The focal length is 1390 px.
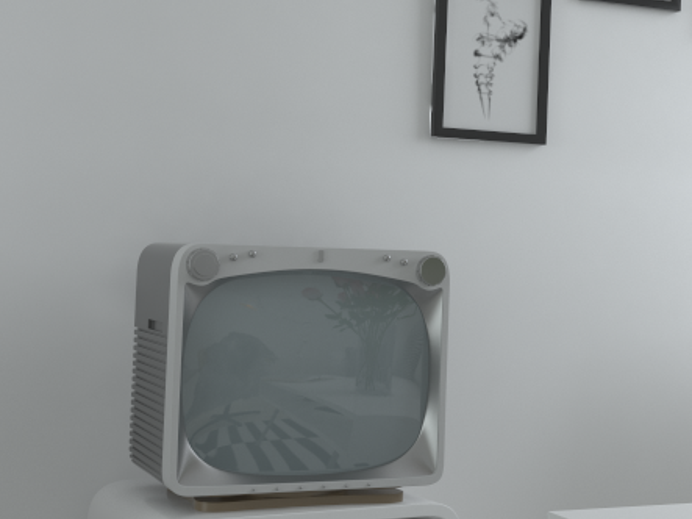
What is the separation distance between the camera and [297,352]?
6.60 ft

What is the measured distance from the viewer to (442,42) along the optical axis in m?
2.48

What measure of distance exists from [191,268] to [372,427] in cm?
37

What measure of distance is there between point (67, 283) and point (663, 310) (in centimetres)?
114

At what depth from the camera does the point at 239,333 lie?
1.99 meters

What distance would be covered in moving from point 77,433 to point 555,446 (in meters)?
0.88

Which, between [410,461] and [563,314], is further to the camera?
[563,314]

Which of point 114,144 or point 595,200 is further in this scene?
point 595,200

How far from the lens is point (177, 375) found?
1.94 m

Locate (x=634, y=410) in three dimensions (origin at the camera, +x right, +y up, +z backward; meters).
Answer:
(0.56, -0.29, -2.66)

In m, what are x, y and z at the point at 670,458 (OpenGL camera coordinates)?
(0.64, -0.39, -2.70)

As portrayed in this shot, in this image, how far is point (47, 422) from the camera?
2271 millimetres

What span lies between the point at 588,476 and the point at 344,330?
0.81 m

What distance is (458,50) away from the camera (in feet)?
8.21

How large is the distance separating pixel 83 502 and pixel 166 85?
69 cm

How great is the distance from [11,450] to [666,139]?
4.39 feet

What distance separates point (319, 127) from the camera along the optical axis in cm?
242

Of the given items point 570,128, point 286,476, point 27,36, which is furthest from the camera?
point 570,128

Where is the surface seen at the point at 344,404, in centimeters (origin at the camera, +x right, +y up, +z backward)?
(0, -21, -204)

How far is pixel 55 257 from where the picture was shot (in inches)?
89.3

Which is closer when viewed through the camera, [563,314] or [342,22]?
[342,22]

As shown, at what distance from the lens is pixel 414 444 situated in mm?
2092

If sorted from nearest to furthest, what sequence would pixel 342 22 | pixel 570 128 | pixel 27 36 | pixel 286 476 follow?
pixel 286 476 < pixel 27 36 < pixel 342 22 < pixel 570 128
